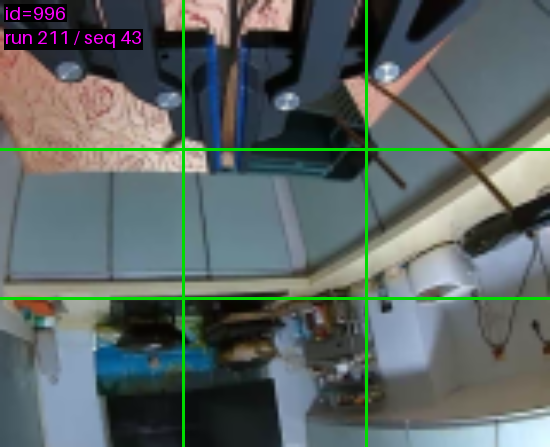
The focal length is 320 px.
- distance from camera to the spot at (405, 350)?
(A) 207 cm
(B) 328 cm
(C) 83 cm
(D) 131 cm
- (D) 131 cm
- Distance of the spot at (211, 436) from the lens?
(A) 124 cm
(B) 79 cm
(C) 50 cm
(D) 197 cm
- (A) 124 cm
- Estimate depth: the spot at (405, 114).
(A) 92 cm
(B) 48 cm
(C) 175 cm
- (A) 92 cm
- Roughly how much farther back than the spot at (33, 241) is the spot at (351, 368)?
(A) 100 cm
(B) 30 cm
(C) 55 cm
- (C) 55 cm
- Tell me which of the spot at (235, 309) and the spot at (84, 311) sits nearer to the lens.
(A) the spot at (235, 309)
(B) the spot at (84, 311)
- (B) the spot at (84, 311)
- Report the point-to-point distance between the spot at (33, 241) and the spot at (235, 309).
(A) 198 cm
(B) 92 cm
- (B) 92 cm
